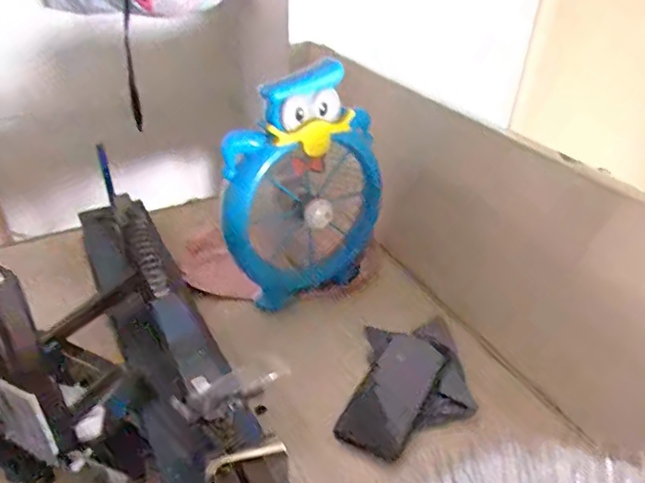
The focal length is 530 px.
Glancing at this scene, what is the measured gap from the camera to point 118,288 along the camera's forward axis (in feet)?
2.06

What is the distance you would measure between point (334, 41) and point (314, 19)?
0.319ft

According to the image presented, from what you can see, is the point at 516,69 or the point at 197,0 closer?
the point at 197,0

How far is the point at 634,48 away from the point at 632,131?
332mm

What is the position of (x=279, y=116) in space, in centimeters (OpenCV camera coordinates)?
(-5.0, -14.4, 61.8)

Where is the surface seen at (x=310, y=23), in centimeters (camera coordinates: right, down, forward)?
(-2.3, -40.9, 100.4)

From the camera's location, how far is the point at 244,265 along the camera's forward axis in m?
0.72

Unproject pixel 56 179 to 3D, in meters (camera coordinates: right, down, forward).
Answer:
(-0.613, -0.143, 1.233)

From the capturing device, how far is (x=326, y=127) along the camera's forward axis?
25.06 inches

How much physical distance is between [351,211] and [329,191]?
0.166ft

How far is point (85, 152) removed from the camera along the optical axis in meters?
1.26

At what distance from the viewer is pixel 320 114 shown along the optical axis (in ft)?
2.10

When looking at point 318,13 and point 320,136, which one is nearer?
point 320,136

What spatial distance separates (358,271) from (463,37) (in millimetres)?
897

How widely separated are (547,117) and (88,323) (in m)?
2.03

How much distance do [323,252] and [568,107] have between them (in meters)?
1.76

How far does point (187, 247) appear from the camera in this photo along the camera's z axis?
841mm

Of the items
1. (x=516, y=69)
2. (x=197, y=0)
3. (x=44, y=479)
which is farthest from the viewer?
(x=516, y=69)

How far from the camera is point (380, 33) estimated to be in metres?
1.21

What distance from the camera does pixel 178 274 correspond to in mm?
749

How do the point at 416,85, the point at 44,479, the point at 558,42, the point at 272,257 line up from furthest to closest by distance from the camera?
1. the point at 558,42
2. the point at 416,85
3. the point at 272,257
4. the point at 44,479

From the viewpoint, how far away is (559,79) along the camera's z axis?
6.834 feet

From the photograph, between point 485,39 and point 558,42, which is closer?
point 485,39
